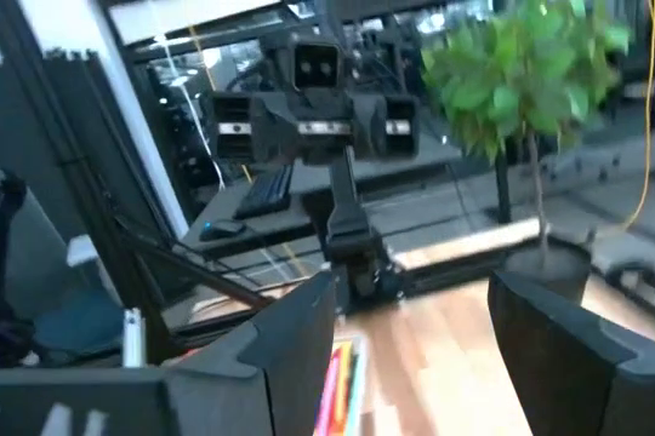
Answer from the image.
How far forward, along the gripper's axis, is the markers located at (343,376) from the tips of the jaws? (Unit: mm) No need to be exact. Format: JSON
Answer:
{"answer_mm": 304}
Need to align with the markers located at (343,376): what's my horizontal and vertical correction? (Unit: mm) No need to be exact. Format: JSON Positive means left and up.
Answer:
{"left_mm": 58, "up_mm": -310}
